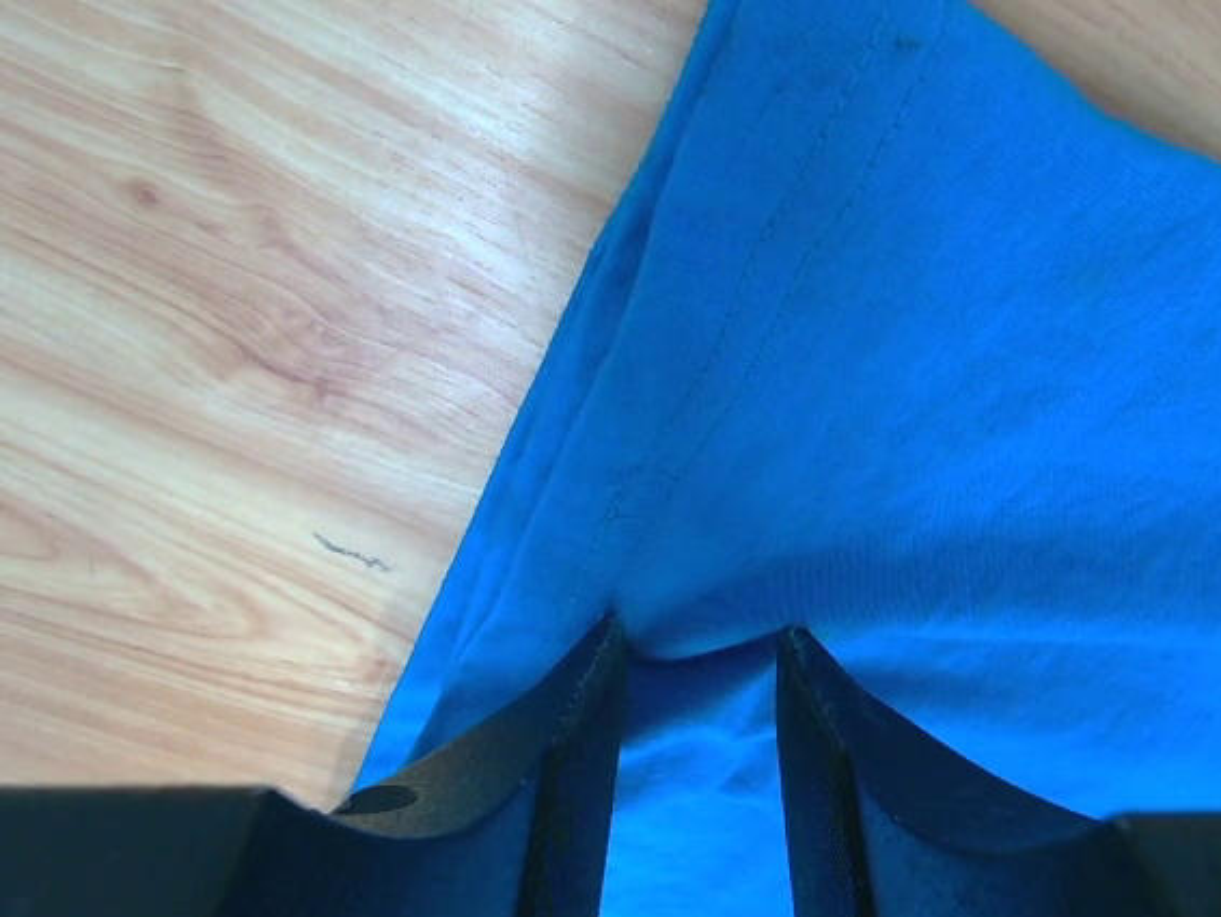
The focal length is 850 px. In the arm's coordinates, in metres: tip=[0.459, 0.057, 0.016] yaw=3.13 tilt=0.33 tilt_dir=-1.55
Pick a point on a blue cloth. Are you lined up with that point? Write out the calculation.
Blue cloth: pixel (937, 367)
Where the gripper would land: (698, 632)
Offset right in the image ≈ 0.035 m
Offset up in the image ≈ 0.050 m
Image right, in the arm's axes = (cos(yaw), sin(yaw)) = (cos(3.13), sin(3.13)) = (-1.000, 0.012)
Image up, in the arm's axes = (-sin(yaw), cos(yaw)) = (-0.012, -1.000)
Move = offset right × image right + offset up × image up = 0.035 × (-1.000, 0.012) + 0.050 × (-0.012, -1.000) = (-0.036, -0.050) m
Goal = tip + move = (0.459, 0.057) + (-0.036, -0.050) = (0.423, 0.007) m
Length of the move = √((-0.036)² + (-0.050)²) = 0.062 m
Lined up (within 0.02 m)? 0.062 ≥ 0.02, so no
